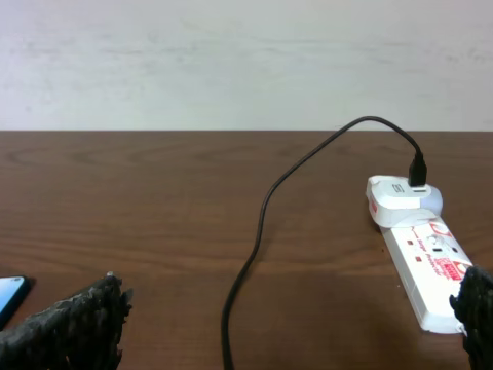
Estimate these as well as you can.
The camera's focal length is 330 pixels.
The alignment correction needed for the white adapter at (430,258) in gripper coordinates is 13.4 centimetres to the right and 11.6 centimetres down.
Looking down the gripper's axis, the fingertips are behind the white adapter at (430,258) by 17.5 centimetres.
